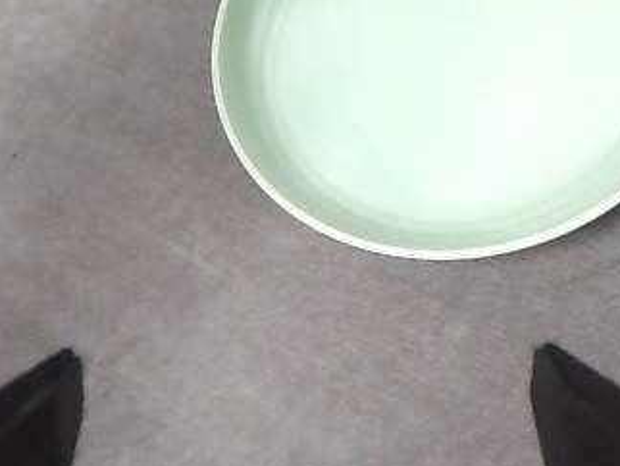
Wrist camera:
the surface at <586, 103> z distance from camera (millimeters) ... 339
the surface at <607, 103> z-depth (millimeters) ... 336
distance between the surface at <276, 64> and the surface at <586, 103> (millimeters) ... 130
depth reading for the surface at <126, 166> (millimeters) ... 388
